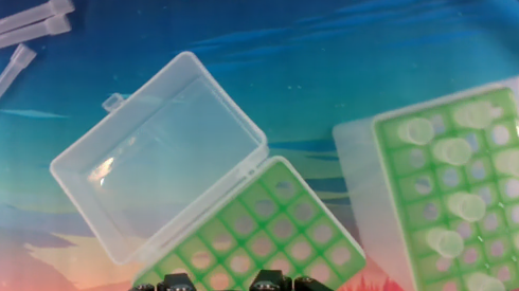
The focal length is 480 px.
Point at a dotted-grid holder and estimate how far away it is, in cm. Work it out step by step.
Position in the image: (425, 179)
Opposite edges: (442, 105), (485, 273)
Size in the image = √((485 - 442)² + (273 - 105)²) = 173 px
Actual size ≈ 10.7 cm
Depth = focal length · actual size / size in the image = 480 · 10.7 / 173 = 29.7 cm
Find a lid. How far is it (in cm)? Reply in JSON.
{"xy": [175, 146], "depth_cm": 42.4}
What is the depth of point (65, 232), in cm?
42.6
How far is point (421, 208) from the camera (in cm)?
29.5
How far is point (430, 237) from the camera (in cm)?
29.2
